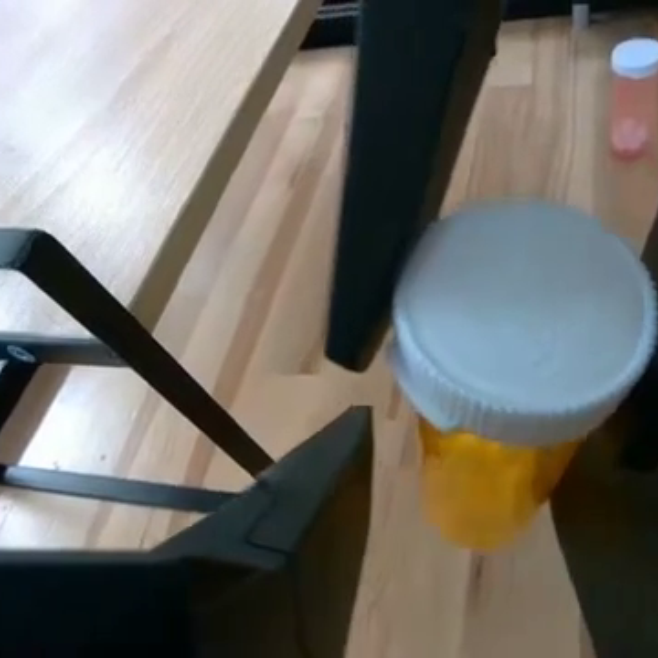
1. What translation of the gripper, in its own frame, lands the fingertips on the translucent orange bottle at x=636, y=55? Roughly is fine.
right 0.11 meters, up 0.09 meters, forward 0.24 meters
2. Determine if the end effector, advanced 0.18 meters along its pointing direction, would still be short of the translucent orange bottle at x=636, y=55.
yes
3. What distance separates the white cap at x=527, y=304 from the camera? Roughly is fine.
about 0.06 meters
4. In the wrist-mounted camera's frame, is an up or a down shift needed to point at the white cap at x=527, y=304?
up
